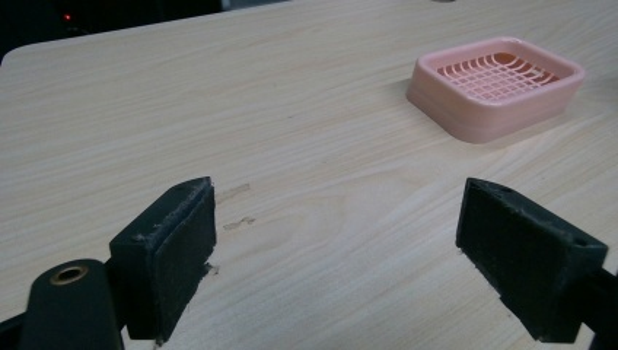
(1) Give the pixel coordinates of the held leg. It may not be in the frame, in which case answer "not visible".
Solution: not visible
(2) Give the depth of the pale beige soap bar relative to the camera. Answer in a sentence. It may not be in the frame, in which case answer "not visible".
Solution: not visible
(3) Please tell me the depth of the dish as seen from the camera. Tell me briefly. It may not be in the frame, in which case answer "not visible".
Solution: Looks like 26.9 centimeters.
